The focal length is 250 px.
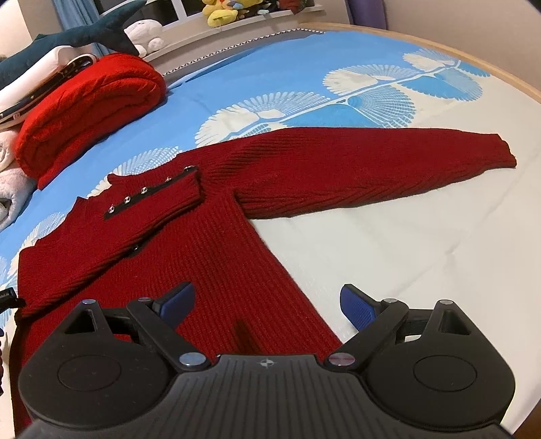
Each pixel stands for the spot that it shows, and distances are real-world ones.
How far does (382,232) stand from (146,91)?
0.795 meters

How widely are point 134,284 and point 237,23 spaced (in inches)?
53.64

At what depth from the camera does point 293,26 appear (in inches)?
43.95

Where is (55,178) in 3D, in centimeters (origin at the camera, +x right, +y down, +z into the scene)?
(-75.4, -17.0, 64.4)

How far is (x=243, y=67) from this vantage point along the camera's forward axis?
2.466 feet

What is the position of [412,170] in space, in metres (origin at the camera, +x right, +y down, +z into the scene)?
(0.180, -0.071, 0.272)

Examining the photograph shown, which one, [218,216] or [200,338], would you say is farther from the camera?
[218,216]

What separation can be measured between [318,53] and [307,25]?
2.117ft

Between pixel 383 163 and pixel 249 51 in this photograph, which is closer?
pixel 383 163

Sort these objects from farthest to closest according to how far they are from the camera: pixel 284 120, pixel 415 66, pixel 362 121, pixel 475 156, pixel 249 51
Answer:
pixel 249 51
pixel 415 66
pixel 284 120
pixel 362 121
pixel 475 156

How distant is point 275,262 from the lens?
9.29 inches

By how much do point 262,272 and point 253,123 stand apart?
0.326 meters

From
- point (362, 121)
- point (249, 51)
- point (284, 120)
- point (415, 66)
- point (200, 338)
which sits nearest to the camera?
point (200, 338)

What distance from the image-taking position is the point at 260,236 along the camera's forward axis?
0.906ft

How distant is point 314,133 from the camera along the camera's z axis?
35.0 centimetres

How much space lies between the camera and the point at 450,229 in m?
0.221

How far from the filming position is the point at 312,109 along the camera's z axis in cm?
43.8

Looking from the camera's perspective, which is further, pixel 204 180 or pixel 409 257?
pixel 204 180

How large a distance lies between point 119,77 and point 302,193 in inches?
28.38

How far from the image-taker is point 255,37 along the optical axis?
3.580 feet

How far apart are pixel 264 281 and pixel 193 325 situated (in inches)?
3.08

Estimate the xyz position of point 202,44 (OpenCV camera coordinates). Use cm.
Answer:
(-33.5, -93.1, 101.1)

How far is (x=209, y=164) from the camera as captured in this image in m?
0.355
